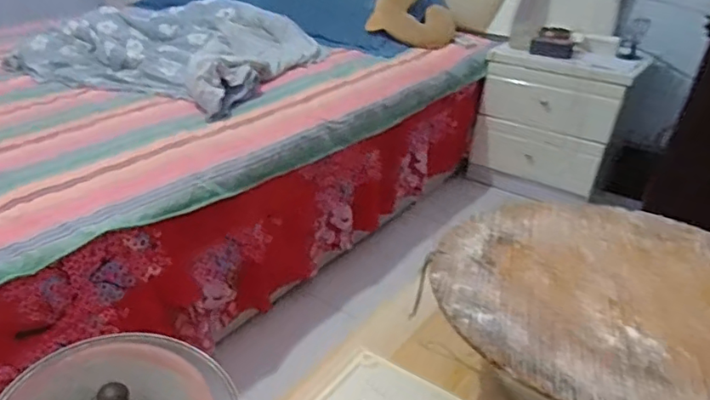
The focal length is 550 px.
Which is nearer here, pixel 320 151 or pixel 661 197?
pixel 661 197

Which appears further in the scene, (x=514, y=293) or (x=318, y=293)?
(x=318, y=293)

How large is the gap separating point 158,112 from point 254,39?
56.7 cm

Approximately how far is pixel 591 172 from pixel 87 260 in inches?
65.20

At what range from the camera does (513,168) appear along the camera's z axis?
213.8 cm

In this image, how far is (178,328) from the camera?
1.183 meters

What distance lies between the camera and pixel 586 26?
7.218 feet

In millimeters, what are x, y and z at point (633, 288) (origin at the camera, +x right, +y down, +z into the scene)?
(270, 89, 590)

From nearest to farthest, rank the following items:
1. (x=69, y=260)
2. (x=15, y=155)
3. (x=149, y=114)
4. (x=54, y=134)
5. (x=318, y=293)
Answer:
(x=69, y=260) < (x=15, y=155) < (x=54, y=134) < (x=149, y=114) < (x=318, y=293)

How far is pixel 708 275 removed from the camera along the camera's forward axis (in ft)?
2.050

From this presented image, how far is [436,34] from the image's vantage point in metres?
2.070

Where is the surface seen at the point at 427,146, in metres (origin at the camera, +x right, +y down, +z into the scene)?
(0.227, -0.171, 1.895)

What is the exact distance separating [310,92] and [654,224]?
3.436 feet

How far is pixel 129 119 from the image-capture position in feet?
4.392

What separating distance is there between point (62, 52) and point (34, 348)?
3.464ft

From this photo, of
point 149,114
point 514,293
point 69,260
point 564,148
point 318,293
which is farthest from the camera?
point 564,148

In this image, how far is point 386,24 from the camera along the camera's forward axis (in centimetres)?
203.9

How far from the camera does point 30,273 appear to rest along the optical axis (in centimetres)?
84.8

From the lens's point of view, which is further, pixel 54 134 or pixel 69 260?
pixel 54 134

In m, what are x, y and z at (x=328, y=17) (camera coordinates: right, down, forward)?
(-0.110, -0.690, 2.168)

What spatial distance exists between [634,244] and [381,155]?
1.034m

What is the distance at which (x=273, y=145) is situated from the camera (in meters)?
1.287

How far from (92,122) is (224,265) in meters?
0.499
